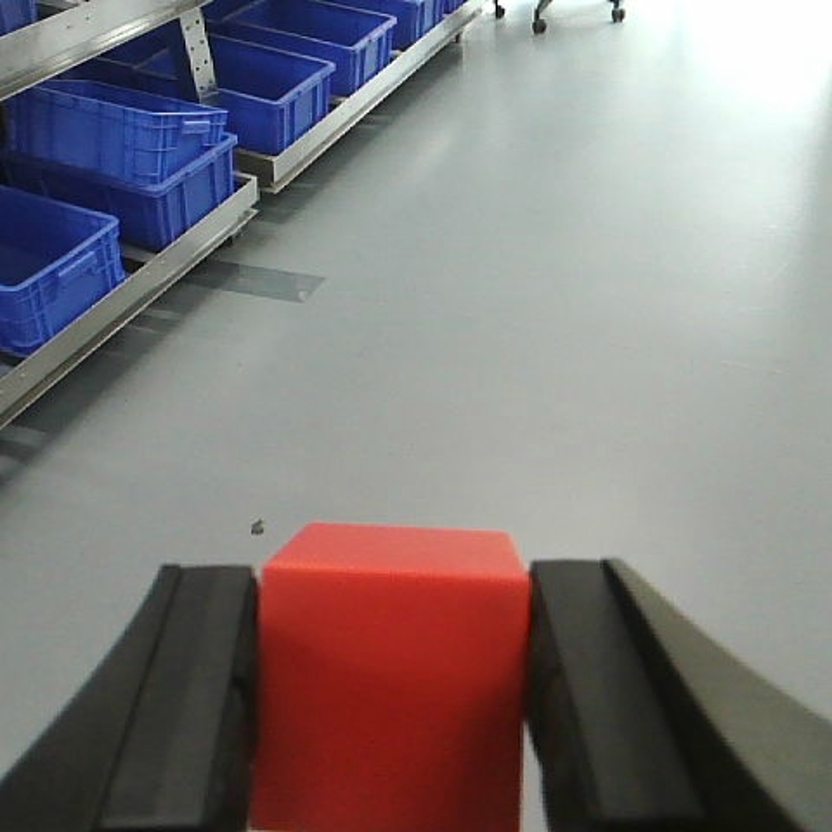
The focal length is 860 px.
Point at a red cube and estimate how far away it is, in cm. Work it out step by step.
Location: (394, 628)
Edge pixels: (262, 676), (522, 686)
Span in pixels = √((522 − 262)² + (686 − 676)²) = 260 px
Physical span ≈ 3.3 cm
Depth = focal length × physical span / span in pixels = 860 × 3.3 / 260 = 10.9 cm
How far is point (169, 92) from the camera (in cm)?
238.3
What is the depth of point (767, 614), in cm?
129.8
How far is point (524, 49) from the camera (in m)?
3.663
